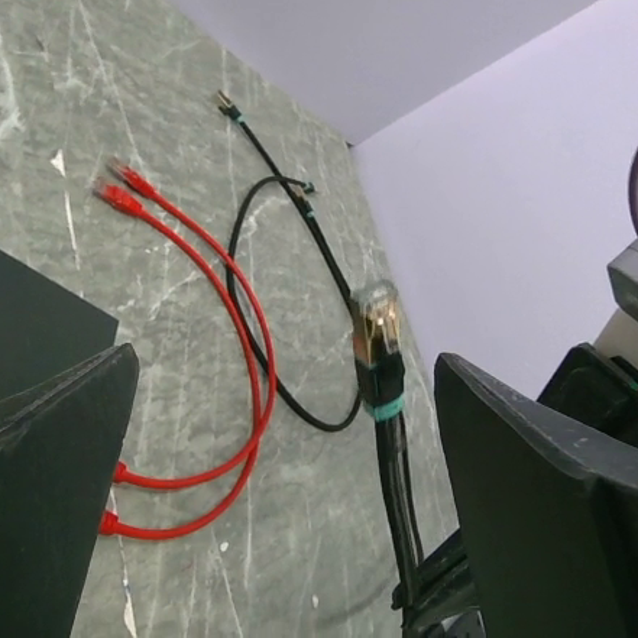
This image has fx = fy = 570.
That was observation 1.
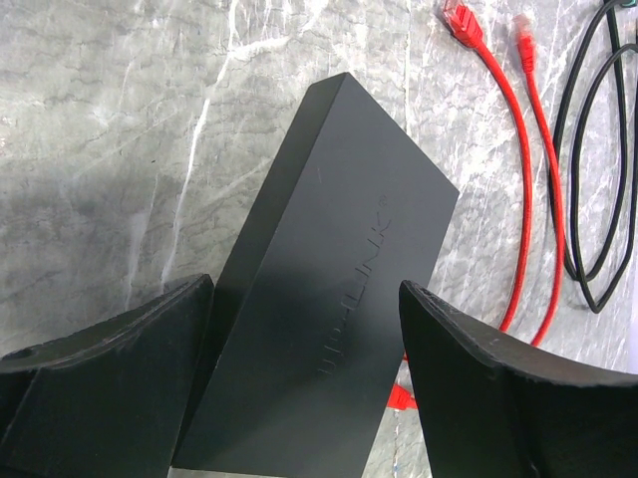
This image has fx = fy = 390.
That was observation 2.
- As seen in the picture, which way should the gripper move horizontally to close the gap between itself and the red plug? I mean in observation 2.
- Right
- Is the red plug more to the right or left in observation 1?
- Left
